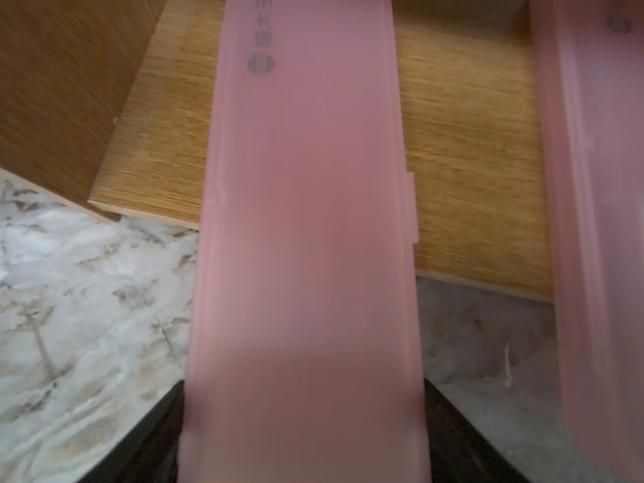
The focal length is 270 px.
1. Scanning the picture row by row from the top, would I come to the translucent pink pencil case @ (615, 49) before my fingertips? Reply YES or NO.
YES.
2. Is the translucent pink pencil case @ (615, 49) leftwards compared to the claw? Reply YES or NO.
NO
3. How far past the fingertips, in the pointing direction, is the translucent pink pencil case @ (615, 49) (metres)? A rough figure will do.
0.07 m ahead.
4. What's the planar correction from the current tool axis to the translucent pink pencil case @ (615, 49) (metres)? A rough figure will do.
Move the gripper 0.12 m to the right and 0.10 m up.
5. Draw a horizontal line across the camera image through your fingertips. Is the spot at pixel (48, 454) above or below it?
The spot at pixel (48, 454) appears below the fingertips in the camera image.
